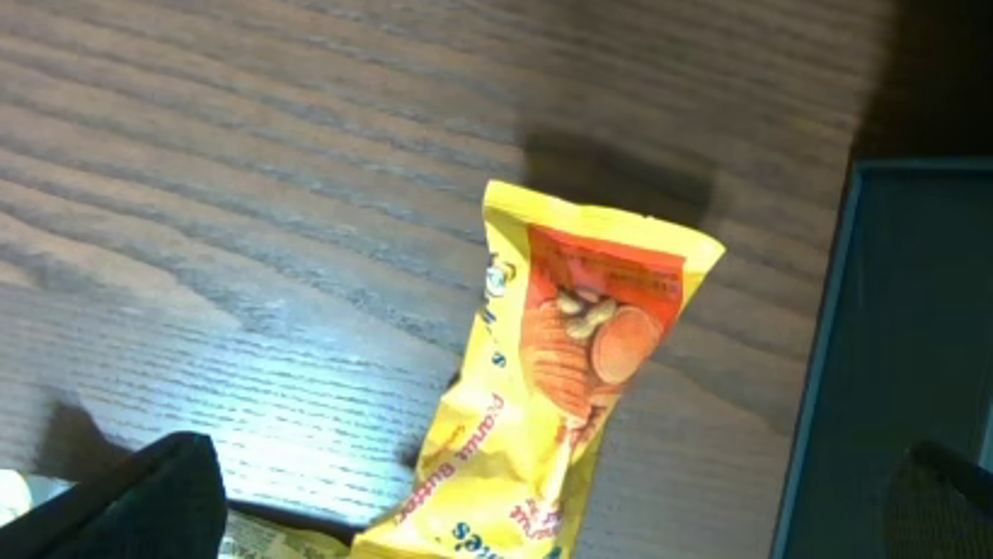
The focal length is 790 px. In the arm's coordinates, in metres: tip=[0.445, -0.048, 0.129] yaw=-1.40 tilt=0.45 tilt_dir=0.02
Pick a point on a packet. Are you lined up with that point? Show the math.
Packet: at (599, 269)
Spot straight below the gripper: (514, 329)
Gap right in the image: about 0.021 m
Gap up in the image: about 0.016 m
Image right, in the arm's axes = (cos(yaw), sin(yaw)) = (cos(-1.40), sin(-1.40)) = (0.170, -0.985)
Image up, in the arm's axes = (-sin(yaw), cos(yaw)) = (0.985, 0.170)
Move = gap right * image right + gap up * image up = 0.021 * (0.170, -0.985) + 0.016 * (0.985, 0.170) = (0.019, -0.018) m
Goal = tip + move = (0.445, -0.048) + (0.019, -0.018) = (0.464, -0.066) m
Distance to move = sqrt(0.019^2 + (-0.018)^2) = 0.026 m
Lined up (within 0.02 m)? 0.026 >= 0.02, so no
